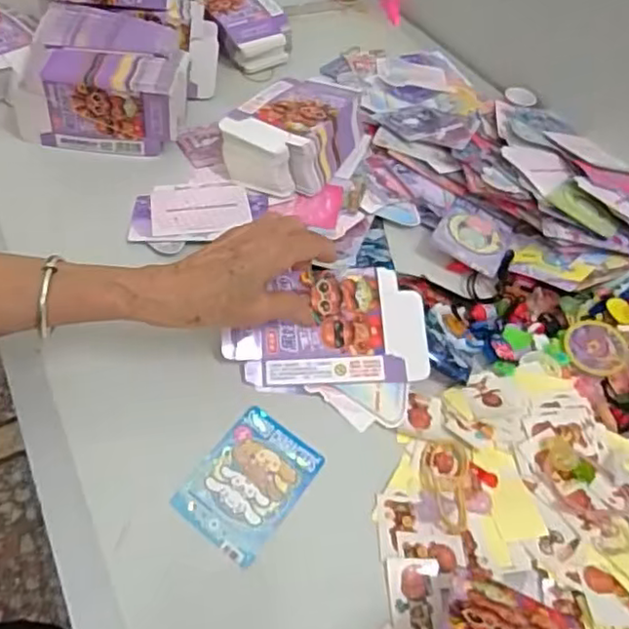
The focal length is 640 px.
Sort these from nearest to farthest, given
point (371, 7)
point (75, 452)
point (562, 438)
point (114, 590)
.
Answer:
1. point (114, 590)
2. point (75, 452)
3. point (562, 438)
4. point (371, 7)

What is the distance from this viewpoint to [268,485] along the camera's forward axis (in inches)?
16.97

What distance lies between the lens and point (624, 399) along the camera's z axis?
0.519 meters

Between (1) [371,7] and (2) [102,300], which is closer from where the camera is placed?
(2) [102,300]

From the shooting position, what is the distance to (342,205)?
589 millimetres

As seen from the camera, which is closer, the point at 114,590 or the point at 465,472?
the point at 114,590

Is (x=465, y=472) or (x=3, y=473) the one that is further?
(x=3, y=473)

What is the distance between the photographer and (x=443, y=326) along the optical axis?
0.522m

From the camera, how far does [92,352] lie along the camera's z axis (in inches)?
18.17

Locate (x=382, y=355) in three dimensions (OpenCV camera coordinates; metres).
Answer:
(0.048, 0.024, 0.479)

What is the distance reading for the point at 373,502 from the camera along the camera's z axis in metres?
0.437

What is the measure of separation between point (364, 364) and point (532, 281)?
0.592ft

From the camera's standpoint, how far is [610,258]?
559 millimetres

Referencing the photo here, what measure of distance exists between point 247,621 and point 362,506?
97mm

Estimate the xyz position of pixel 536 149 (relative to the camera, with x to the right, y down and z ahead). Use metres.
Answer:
(0.220, -0.170, 0.634)

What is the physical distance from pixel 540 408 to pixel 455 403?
6.0 cm

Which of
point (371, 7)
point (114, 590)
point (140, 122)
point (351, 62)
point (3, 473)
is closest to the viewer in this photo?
point (114, 590)

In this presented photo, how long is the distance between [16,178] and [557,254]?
489 millimetres

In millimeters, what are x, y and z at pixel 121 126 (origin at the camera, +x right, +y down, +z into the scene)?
(-184, -181, 567)

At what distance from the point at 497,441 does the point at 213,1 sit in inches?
23.03

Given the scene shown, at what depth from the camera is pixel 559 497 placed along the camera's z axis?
0.450 metres

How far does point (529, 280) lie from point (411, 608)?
0.929 ft

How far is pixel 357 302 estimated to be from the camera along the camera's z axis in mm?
486
